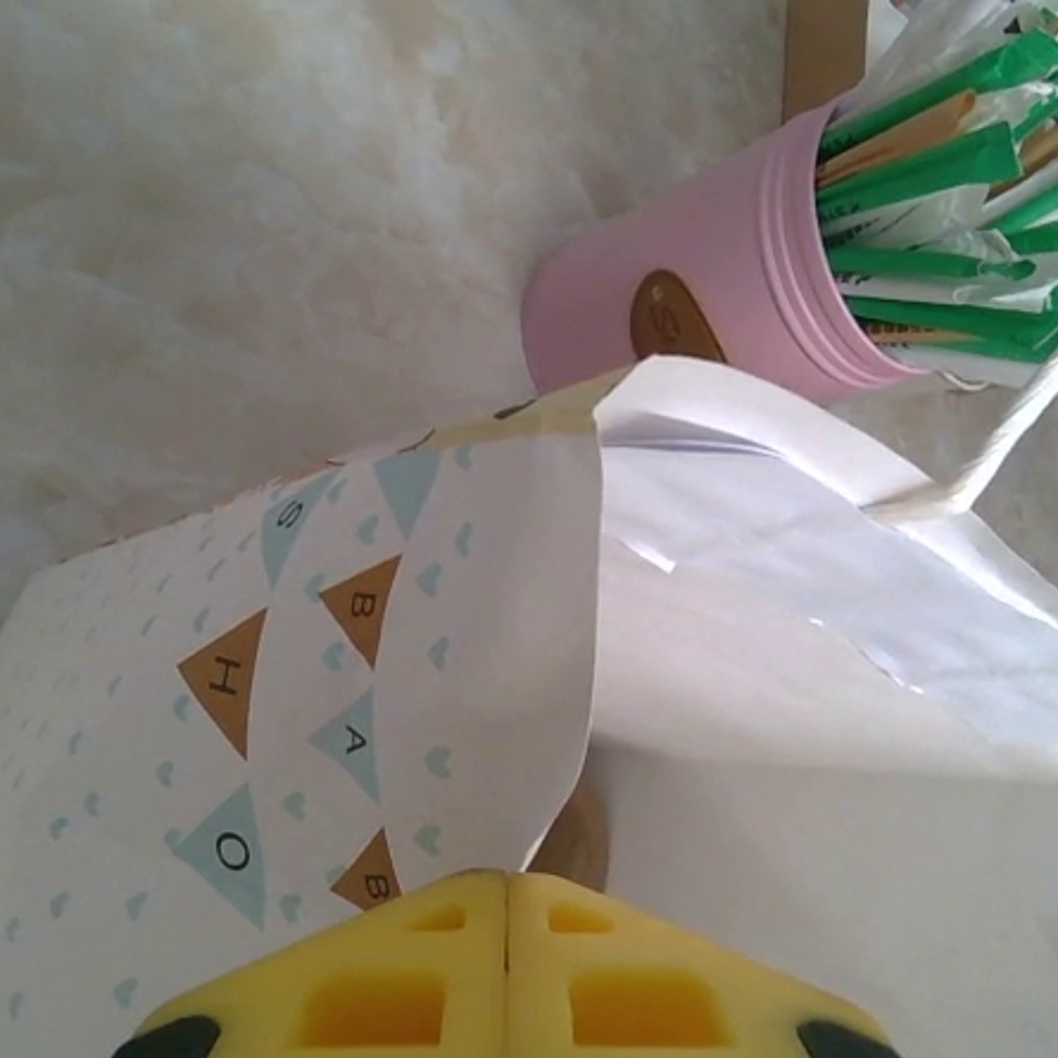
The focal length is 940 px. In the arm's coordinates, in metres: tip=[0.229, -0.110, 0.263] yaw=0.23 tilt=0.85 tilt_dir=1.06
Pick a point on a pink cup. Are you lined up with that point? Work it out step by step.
Pink cup: pixel (735, 236)
Spot straight below the gripper: (375, 879)
Error right in the image ≈ 0.192 m
Error up in the image ≈ 0.184 m
Image right, in the arm's axes = (cos(yaw), sin(yaw)) = (cos(0.23), sin(0.23)) = (0.974, 0.228)
Image up, in the arm's axes = (-sin(yaw), cos(yaw)) = (-0.228, 0.974)
Move = error right × image right + error up × image up = 0.192 × (0.974, 0.228) + 0.184 × (-0.228, 0.974) = (0.145, 0.223) m
New position = tip + move = (0.229, -0.110) + (0.145, 0.223) = (0.374, 0.113) m
Distance to move = √(0.145² + 0.223²) = 0.266 m
Lined up (within 0.02 m)? 0.266 ≥ 0.02, so no
